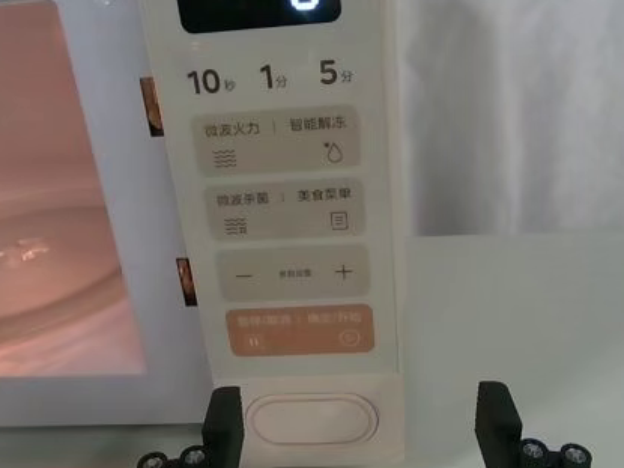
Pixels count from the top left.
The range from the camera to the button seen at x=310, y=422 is 0.260 metres.
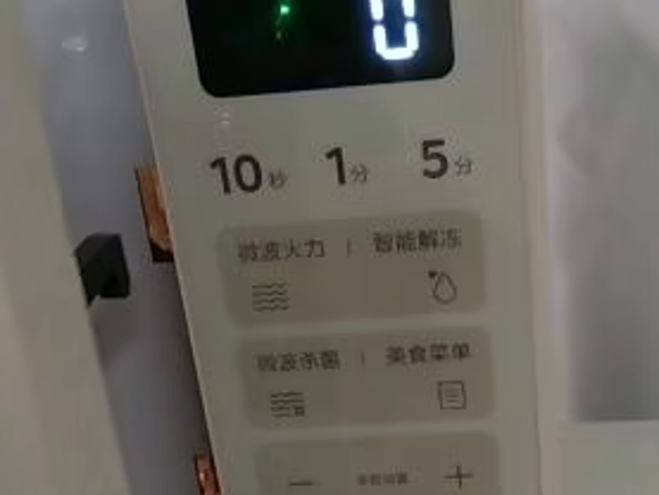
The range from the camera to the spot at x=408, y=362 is 0.211 metres.
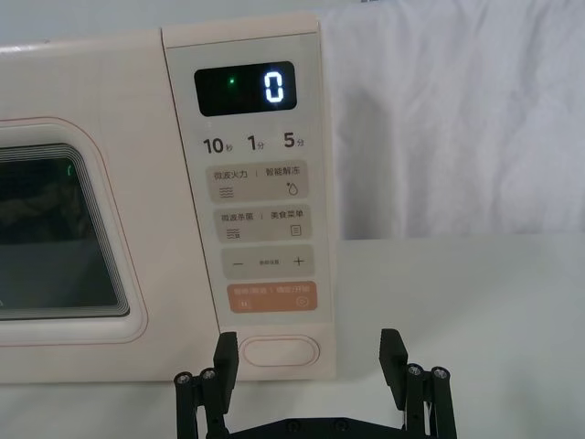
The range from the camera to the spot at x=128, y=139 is 0.202 metres.
